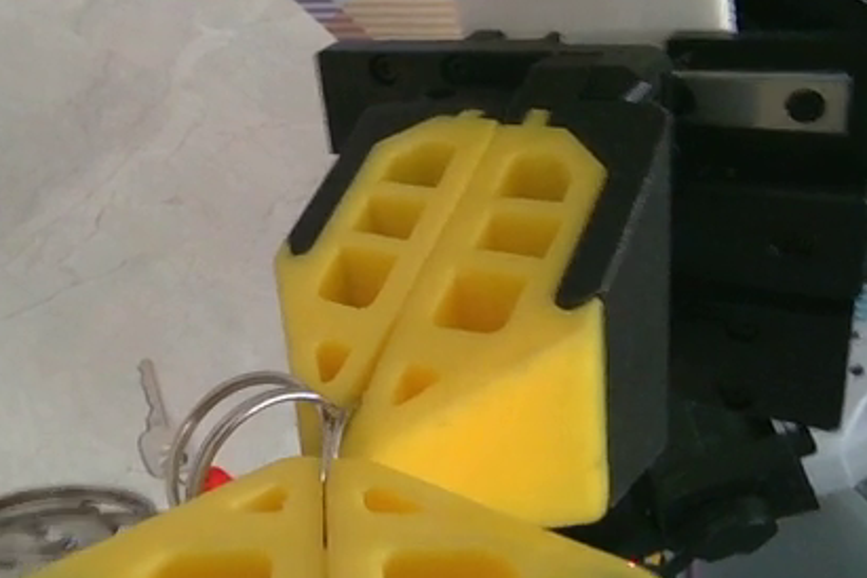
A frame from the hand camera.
> Along the gripper's pointing direction, would the small silver key lie beyond a 400 millimeters advance? (yes/no)
no
> Where's the small silver key relative to the claw, left or right? Tell me briefly.
I'm going with left.
